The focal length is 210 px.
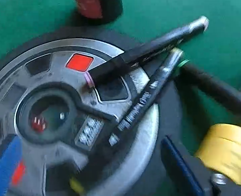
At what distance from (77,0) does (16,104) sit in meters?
0.137

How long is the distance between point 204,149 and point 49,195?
116mm

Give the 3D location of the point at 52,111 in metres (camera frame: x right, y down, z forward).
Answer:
(-0.062, 0.013, 0.179)

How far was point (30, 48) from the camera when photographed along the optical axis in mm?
229

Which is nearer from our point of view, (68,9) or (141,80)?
(141,80)

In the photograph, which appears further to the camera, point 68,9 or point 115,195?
point 68,9

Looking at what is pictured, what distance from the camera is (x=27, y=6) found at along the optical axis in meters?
0.289

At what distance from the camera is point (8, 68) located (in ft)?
0.709

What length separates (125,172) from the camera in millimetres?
147

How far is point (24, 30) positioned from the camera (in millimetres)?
253

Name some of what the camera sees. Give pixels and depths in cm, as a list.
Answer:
- yellow tape roll (229,152): 10.8 cm
- round grey hub (58,122): 17.3 cm

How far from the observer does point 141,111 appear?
16.2 cm

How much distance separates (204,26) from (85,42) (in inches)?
5.38

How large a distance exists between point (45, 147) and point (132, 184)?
7.8 centimetres

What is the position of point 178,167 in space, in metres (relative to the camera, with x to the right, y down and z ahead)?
(0.028, 0.032, 0.090)

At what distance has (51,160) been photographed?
15.5 centimetres

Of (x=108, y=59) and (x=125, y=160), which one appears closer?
(x=125, y=160)

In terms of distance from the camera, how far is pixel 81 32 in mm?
231
